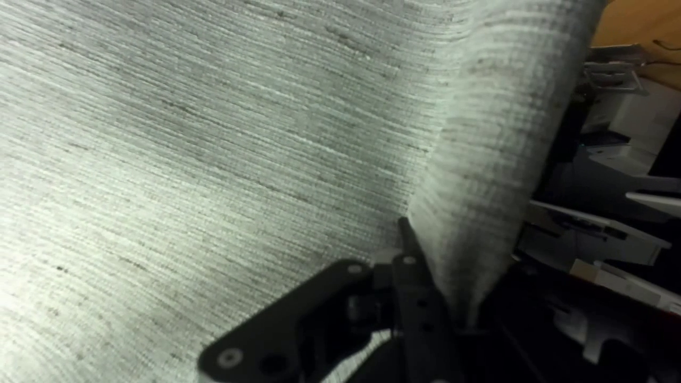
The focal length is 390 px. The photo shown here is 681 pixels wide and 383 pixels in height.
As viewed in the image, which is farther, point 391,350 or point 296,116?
point 296,116

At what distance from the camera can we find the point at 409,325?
9.0cm

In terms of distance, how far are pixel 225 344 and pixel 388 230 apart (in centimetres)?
9.8

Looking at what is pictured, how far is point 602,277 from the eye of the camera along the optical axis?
173.1cm

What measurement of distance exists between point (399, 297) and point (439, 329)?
1.5cm

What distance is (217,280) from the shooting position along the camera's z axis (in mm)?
184

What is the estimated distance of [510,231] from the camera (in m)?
0.124

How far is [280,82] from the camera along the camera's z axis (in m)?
0.178

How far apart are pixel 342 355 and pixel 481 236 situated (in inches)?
2.24

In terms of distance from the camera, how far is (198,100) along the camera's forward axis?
0.180 meters

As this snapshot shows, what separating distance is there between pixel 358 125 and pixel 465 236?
0.074 metres

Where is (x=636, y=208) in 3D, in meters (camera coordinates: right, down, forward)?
(1.514, 0.081, 2.016)

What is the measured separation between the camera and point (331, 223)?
177 mm

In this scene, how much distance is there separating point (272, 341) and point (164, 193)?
0.121 metres

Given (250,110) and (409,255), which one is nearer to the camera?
(409,255)

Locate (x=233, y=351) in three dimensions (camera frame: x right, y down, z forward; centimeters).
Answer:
(-2.5, 3.6, 8.8)

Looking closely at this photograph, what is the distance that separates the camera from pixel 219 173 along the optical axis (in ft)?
0.595

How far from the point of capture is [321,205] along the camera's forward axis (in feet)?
0.582

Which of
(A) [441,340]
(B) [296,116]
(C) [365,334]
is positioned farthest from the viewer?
(B) [296,116]

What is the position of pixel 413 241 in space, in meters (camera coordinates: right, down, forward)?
(0.026, 0.018, 0.143)

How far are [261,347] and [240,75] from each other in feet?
0.428

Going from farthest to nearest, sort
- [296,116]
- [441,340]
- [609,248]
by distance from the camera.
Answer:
[609,248] > [296,116] > [441,340]
